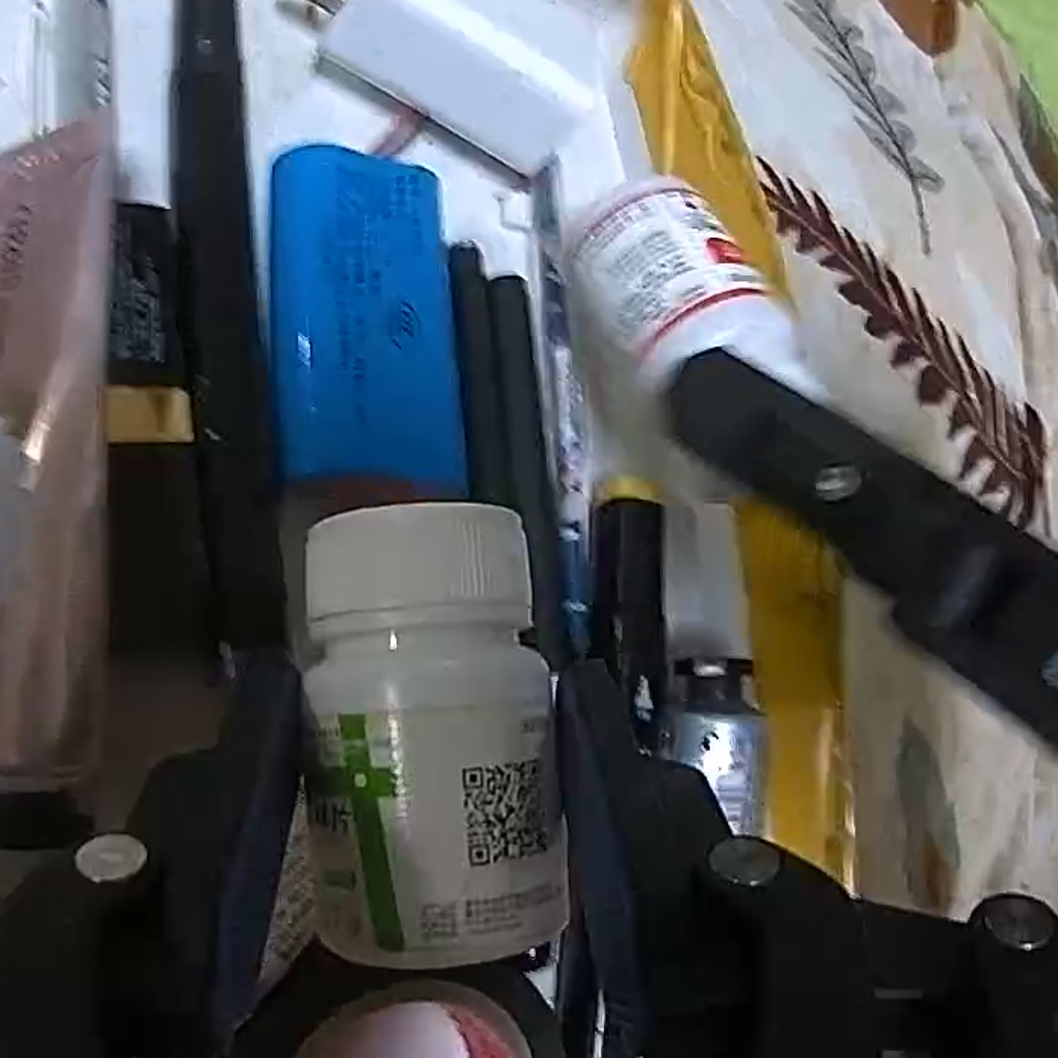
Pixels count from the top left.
**For the small white bottle at (433, 743) and the blue battery, which is farther from the camera?**
The blue battery.

**Give me the width of the blue battery, please.**
33 millimeters.

